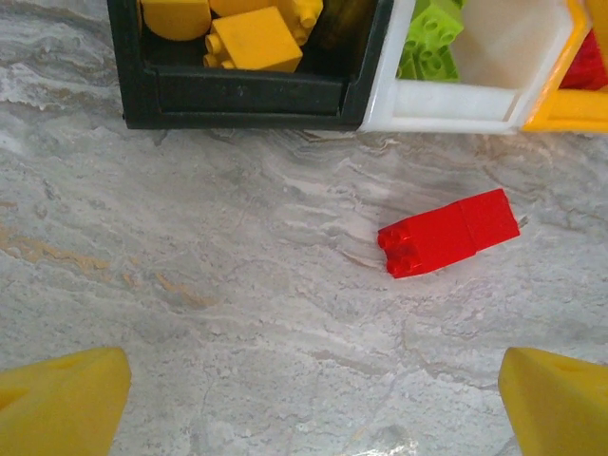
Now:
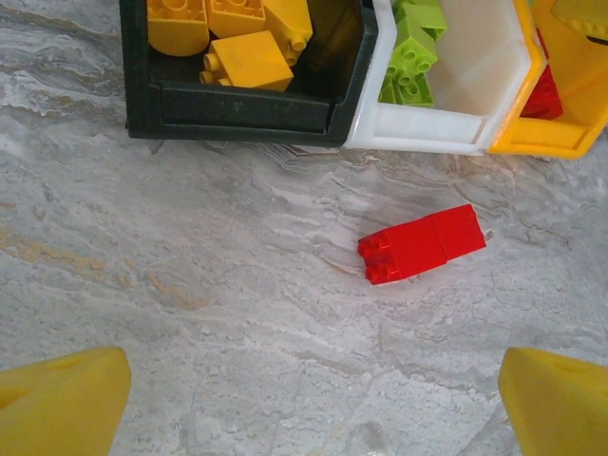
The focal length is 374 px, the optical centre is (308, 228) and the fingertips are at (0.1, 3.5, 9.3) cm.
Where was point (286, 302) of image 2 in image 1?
[301, 299]
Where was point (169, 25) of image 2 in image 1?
[166, 5]
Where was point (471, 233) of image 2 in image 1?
[503, 220]
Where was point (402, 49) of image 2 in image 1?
[423, 19]
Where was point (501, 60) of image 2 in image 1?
[536, 25]
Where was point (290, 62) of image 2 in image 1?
[300, 40]
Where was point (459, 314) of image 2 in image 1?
[490, 309]
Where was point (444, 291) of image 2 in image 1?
[474, 283]
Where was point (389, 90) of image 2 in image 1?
[410, 66]
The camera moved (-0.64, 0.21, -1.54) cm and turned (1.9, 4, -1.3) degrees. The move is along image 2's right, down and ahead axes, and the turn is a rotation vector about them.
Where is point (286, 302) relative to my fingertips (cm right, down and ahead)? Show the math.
Same point in image 1: (301, 299)
Lens distortion: small
Corrected for the turn = (301, 299) rotated by (-1.9, -4, 1.3) degrees = (273, 312)
Parallax in x = 273 − 286 = -13 px
Pixels from centre = 273 − 308 = -35 px
Depth = (focal length × move right − pixels from centre × move ahead) / parallax = (374 × (-0.64) − (-35) × (-1.54)) / (-13) = (-239.36 − 53.9) / (-13) = -293.26 / (-13) = 22.6 cm
Right of the camera = (x − centre x) × depth / focal length = (286 − 308) × 22.6 / 374 = -1.3 cm
Down from the camera = (y − centre y) × depth / focal length = (302 − 228) × 22.6 / 374 = 4.5 cm
From the fingertips = (right, down, depth) − fingertips = (-1.3, 4.5, 22.6) − (0.1, 3.5, 9.3) = (-1.4, 1.0, 13.3) cm
Between the fingers? no
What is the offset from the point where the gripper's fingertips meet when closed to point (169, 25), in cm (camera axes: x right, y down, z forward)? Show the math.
Same point in image 1: (166, 5)
Lens distortion: small
Corrected for the turn = (166, 5) rotated by (-1.9, -4, 1.3) degrees = (143, 12)
Parallax in x = 143 − 169 = -26 px
Pixels from centre = 143 − 308 = -165 px
Depth = (focal length × move right − pixels from centre × move ahead) / parallax = (374 × (-0.64) − (-165) × (-1.54)) / (-26) = (-239.36 − 254.1) / (-26) = -493.46 / (-26) = 19.0 cm
Right of the camera ≈ -7.2 cm
Down from the camera ≈ -10.5 cm
From the fingertips = (right, down, depth) − fingertips = (-7.2, -10.5, 19.0) − (0.1, 3.5, 9.3) = (-7.3, -14.0, 9.7) cm
Between the fingers? no
